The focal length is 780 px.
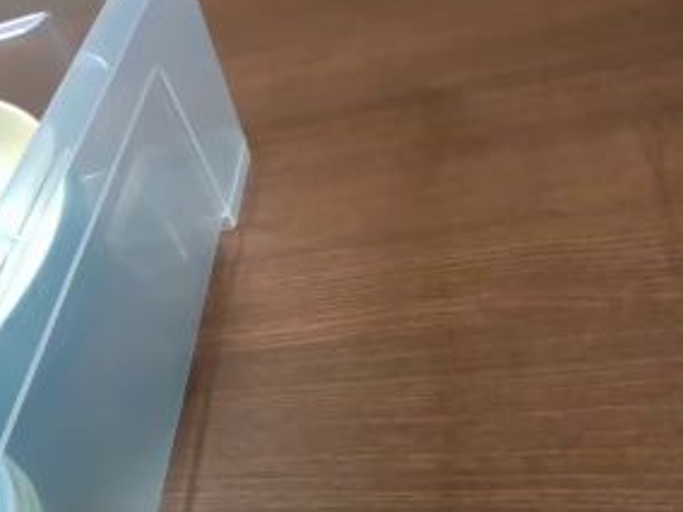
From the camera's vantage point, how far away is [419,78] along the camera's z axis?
42.6 cm

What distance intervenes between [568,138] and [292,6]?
0.26m

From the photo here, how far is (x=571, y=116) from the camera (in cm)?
36.7

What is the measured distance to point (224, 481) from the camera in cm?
28.3

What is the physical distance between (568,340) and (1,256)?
0.19m

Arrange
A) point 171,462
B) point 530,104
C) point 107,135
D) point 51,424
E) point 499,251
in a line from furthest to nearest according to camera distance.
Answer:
point 530,104 → point 499,251 → point 171,462 → point 107,135 → point 51,424

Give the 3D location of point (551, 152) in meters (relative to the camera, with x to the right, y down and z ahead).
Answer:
(0.095, -0.047, 0.354)

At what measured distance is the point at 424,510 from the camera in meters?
0.25

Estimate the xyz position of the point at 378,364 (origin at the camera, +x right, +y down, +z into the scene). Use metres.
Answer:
(0.014, 0.041, 0.299)

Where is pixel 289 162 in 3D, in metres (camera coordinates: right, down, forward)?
(-0.027, -0.049, 0.408)

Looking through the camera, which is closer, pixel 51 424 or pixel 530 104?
pixel 51 424

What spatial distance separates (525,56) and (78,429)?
11.73 inches

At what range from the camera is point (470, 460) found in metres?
0.26

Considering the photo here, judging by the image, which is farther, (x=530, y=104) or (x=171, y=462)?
(x=530, y=104)

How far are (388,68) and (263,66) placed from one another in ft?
0.29

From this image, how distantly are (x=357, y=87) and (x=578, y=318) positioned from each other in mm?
209

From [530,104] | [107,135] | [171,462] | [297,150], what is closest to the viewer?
[107,135]

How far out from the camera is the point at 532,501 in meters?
0.24

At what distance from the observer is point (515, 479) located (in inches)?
9.88

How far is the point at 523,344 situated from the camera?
28.6 centimetres

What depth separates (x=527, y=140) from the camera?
36.4cm

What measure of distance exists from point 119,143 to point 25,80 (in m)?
0.19

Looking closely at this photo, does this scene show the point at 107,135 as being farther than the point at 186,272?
No
